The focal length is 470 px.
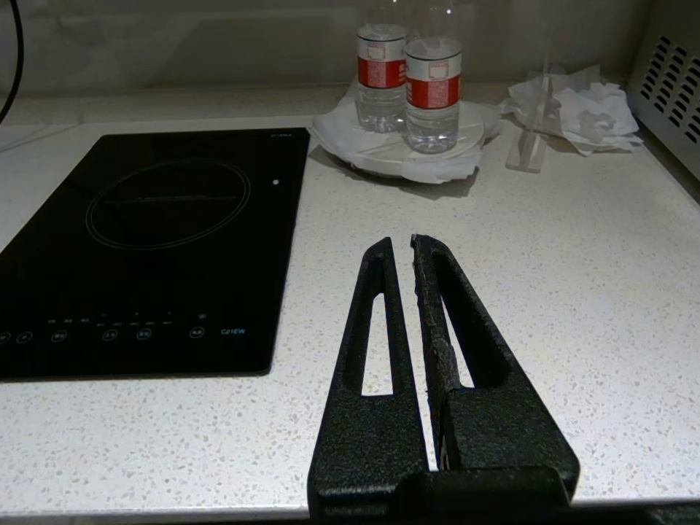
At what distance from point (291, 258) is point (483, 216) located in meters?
0.223

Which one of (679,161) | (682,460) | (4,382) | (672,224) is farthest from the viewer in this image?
(679,161)

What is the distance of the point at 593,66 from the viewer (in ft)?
2.275

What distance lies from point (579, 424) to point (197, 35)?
687mm

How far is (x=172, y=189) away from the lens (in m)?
0.598

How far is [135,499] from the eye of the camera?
12.62 inches

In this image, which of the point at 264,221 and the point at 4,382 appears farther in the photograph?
the point at 264,221

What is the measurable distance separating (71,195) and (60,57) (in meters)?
0.254

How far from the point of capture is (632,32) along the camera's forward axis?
2.177ft

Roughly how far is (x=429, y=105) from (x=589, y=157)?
244 millimetres

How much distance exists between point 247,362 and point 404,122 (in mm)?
389

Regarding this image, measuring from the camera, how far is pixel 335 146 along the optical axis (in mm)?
601

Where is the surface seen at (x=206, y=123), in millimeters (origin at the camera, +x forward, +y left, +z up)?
(725, 217, 211)

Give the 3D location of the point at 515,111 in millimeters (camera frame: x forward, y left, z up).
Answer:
(679, -244, 221)

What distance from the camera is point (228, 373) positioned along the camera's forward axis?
1.273 feet

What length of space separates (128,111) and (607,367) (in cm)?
73.5

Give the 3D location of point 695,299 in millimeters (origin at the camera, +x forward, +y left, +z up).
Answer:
(423, -326, -35)

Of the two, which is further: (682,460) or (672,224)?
(672,224)

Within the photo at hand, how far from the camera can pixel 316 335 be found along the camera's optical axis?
41.6 centimetres

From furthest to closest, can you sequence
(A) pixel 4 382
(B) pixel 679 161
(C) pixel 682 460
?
(B) pixel 679 161, (A) pixel 4 382, (C) pixel 682 460

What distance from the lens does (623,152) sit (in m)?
0.621

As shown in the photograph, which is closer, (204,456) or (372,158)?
(204,456)

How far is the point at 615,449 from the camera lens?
1.060 ft
